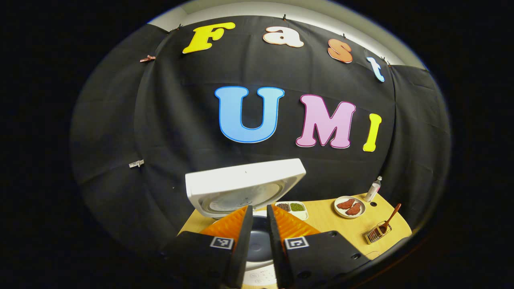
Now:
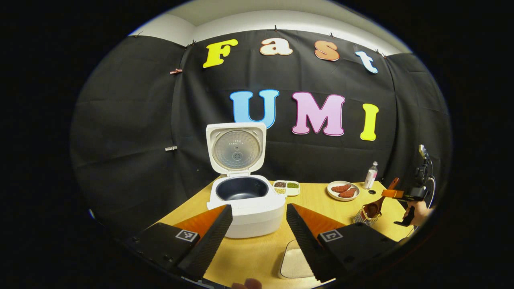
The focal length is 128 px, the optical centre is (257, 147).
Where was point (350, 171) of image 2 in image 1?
[347, 183]
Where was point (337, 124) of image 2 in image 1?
[345, 135]
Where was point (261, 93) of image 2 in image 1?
[260, 91]
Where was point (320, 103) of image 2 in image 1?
[331, 111]
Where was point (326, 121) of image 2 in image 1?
[334, 131]
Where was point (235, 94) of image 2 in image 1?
[222, 90]
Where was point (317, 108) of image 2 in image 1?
[327, 116]
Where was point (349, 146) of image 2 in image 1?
[352, 158]
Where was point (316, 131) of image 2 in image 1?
[323, 143]
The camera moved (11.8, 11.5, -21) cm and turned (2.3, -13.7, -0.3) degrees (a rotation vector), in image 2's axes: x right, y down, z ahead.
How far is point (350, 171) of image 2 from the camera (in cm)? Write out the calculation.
Same point in image 1: (347, 183)
Lens distortion: too large to triangulate
Depth by eye ≈ 70.3 cm
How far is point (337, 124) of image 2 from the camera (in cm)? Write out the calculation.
Same point in image 1: (345, 135)
Lens distortion: too large to triangulate
Depth by eye ≈ 68.2 cm
